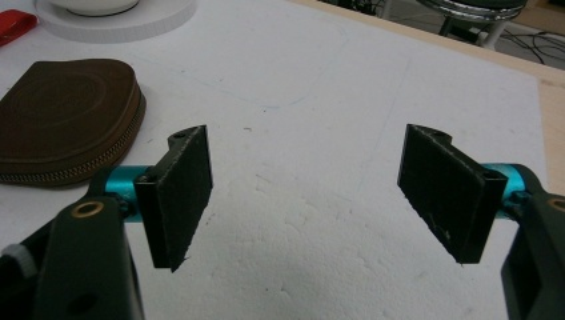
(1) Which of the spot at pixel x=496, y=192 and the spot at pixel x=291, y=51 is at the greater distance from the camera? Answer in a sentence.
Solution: I think the spot at pixel x=291, y=51.
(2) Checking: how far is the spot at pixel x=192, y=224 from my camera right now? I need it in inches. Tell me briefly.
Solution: Roughly 3.7 inches.
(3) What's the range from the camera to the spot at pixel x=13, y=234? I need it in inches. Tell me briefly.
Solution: Looks like 6.2 inches.
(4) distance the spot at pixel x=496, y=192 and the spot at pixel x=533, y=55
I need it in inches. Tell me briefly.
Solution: roughly 83.6 inches
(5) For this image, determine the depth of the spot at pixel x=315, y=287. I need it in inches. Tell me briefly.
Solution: Roughly 5.8 inches from the viewpoint.
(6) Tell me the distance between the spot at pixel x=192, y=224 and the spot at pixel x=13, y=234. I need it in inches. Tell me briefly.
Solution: Best guess: 5.3 inches.
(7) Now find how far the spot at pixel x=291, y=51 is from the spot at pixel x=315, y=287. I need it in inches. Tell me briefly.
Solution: Looks like 9.0 inches.
